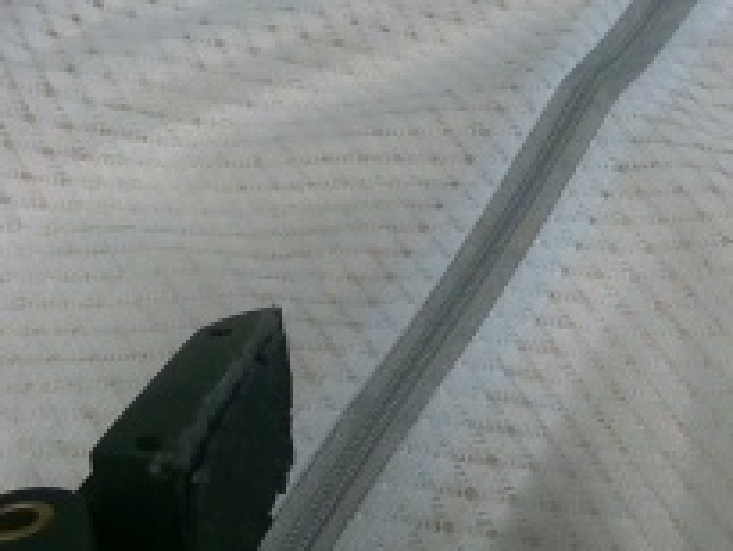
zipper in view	YES
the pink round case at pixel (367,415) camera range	pink round case not found
